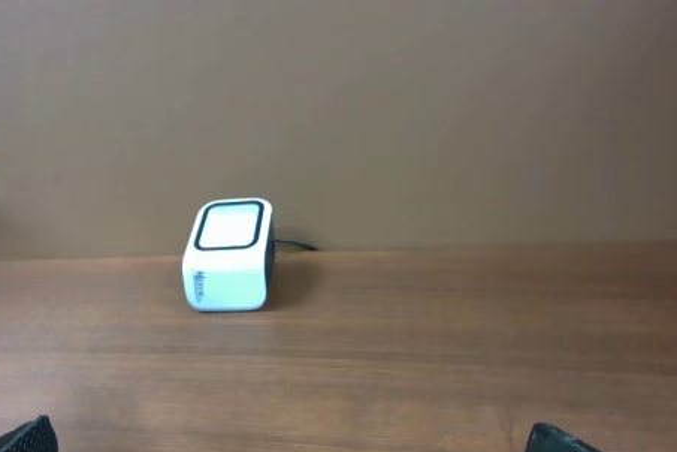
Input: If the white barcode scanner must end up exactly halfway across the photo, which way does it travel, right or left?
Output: right
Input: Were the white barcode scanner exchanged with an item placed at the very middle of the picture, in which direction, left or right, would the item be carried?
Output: left
